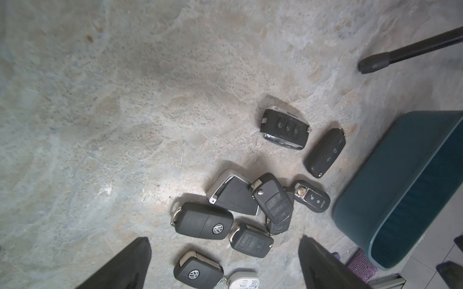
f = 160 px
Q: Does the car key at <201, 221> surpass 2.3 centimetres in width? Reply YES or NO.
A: YES
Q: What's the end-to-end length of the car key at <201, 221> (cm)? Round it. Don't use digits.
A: seven centimetres
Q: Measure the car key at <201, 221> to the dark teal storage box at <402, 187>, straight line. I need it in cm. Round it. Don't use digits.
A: twenty-six centimetres
